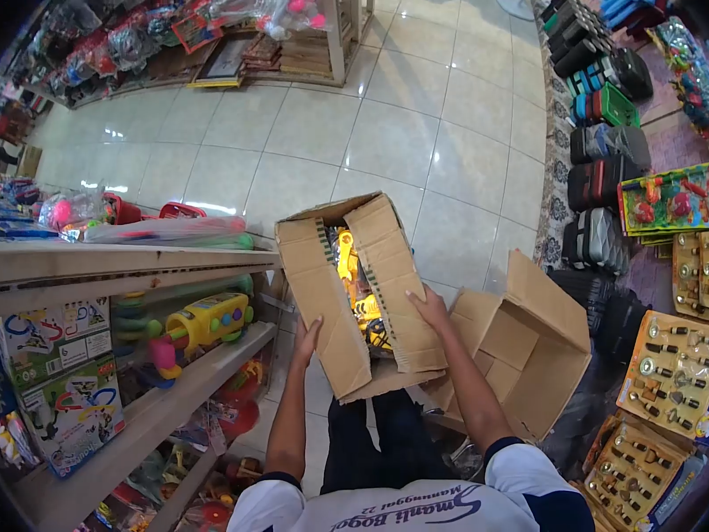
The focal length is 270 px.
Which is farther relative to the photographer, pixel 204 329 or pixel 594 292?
pixel 594 292

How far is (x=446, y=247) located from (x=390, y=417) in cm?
80.3

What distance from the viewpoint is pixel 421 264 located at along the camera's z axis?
121.7 cm

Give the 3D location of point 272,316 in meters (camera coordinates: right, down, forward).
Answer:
(-0.361, 0.222, 1.153)

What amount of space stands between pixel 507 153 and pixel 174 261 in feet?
4.996

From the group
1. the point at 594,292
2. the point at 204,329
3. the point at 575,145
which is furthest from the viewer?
the point at 575,145

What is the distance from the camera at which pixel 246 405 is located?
78.4 centimetres

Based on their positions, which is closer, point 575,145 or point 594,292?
point 594,292

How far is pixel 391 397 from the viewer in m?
0.769

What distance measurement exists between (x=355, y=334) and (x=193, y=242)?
531mm

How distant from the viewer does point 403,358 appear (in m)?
0.678

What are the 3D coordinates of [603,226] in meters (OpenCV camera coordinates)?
(1.084, -0.183, 0.805)

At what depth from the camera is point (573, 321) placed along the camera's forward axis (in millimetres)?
654

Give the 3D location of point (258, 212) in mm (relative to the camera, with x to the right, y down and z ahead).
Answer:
(-461, -256, 1234)

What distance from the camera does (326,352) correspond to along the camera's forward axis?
0.626 meters

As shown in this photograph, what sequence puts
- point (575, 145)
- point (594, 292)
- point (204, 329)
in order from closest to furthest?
point (204, 329) → point (594, 292) → point (575, 145)

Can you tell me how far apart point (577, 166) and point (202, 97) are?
2142 mm

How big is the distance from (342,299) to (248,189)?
0.858m

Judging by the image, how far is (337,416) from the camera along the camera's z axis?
777 mm

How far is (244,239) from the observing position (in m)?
0.979

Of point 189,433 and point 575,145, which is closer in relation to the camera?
point 189,433

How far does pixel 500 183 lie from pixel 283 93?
4.043 feet

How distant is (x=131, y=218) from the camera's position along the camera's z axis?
1.050 m
